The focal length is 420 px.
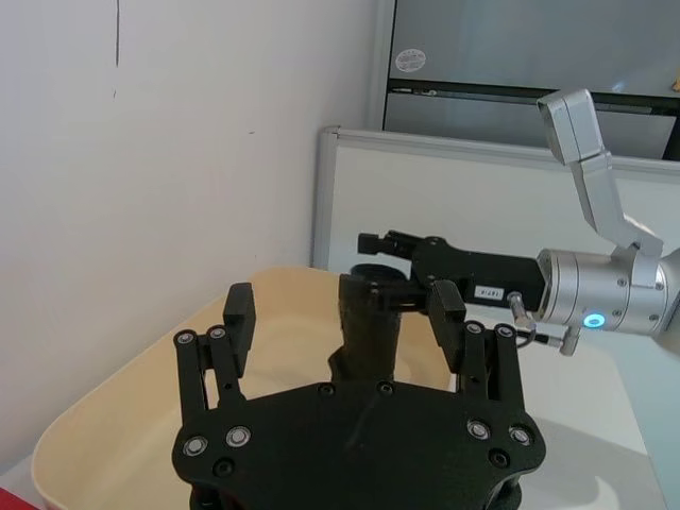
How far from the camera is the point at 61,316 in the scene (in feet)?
1.161

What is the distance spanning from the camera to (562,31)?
89.6 cm

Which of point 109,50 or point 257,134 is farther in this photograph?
point 257,134

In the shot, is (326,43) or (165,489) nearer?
(165,489)

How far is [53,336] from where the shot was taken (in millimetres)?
350

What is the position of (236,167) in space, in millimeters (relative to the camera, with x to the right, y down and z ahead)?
(-138, -121, 565)

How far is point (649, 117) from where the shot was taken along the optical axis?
0.914 meters

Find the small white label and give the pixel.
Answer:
(490, 289)

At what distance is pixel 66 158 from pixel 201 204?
0.620 ft

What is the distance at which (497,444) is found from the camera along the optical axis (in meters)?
0.105

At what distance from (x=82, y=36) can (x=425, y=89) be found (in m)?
0.823

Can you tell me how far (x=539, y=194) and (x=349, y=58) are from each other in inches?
18.36

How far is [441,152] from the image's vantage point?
2.318 feet

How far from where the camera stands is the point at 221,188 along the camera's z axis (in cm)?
54.5

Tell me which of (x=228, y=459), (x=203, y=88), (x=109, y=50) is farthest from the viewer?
(x=203, y=88)

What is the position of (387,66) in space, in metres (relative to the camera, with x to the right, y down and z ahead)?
(0.113, -0.444, 0.971)

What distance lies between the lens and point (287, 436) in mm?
109

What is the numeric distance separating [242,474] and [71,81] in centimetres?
34.7
